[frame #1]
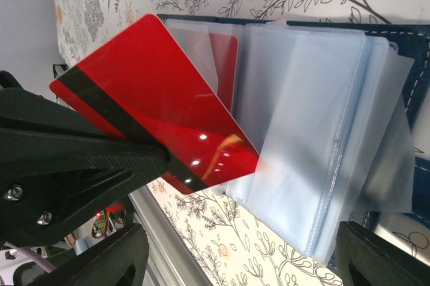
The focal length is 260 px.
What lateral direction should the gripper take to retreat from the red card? right
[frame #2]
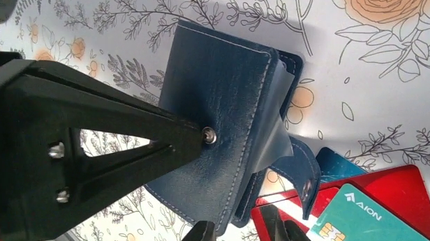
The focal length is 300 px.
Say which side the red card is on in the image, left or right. right
